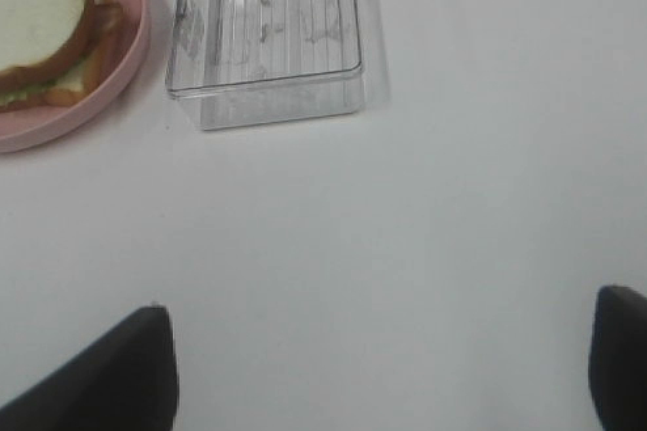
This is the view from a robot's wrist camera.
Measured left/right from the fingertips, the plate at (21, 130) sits 0.24 m left.
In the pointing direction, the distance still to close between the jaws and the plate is 0.36 m.
